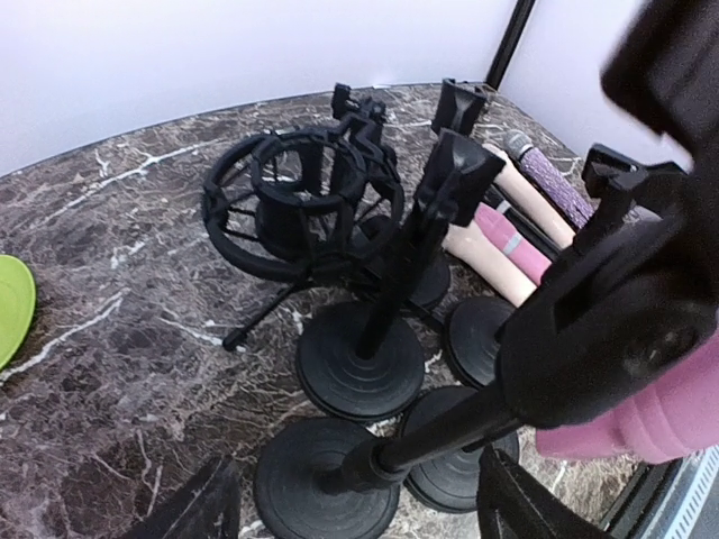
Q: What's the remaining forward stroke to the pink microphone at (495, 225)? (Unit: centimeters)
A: 34.1 centimeters
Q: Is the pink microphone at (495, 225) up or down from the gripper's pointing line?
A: down
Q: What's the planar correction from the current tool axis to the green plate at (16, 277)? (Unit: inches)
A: 13.5 inches to the left, 1.5 inches down
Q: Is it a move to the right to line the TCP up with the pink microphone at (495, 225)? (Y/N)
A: Y
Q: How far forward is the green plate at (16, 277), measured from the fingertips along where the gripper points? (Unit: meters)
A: 0.197 meters
